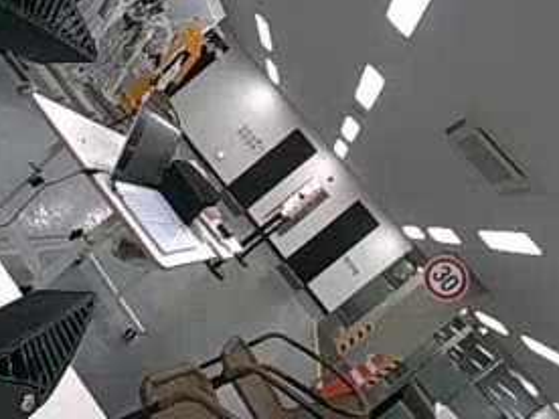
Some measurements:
Suppose a robot drags the square vent a little to the right. Relative to the image, is that away from the centre or toward the centre?
Answer:
away from the centre
Does the square vent come before or after the image centre in a right-to-left scan?
Answer:
before
